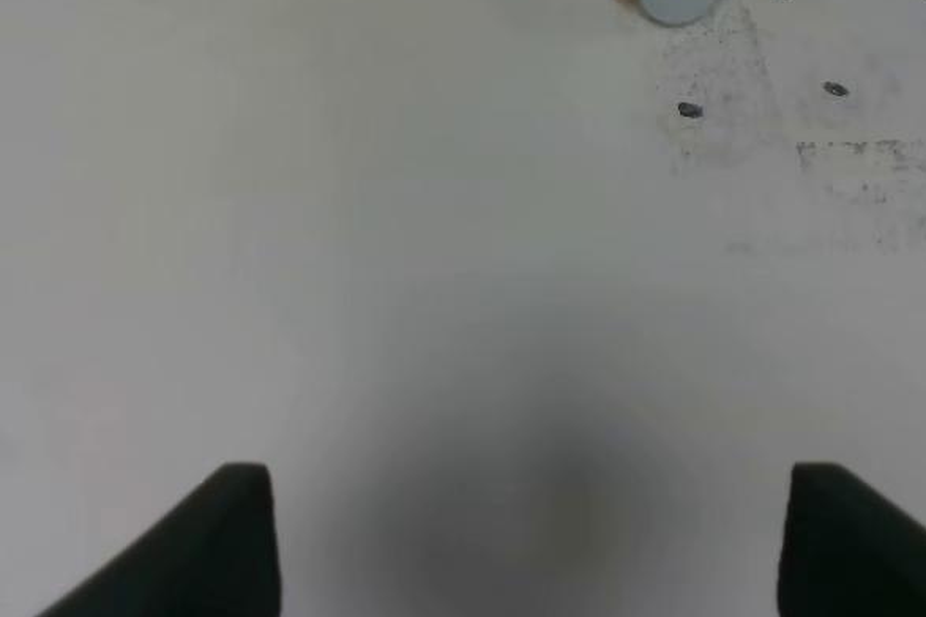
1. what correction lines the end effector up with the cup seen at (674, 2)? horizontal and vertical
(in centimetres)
Needs 7.5 cm to the right and 1.0 cm up to point at the cup seen at (674, 2).
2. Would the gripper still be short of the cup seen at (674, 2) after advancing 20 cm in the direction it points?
yes
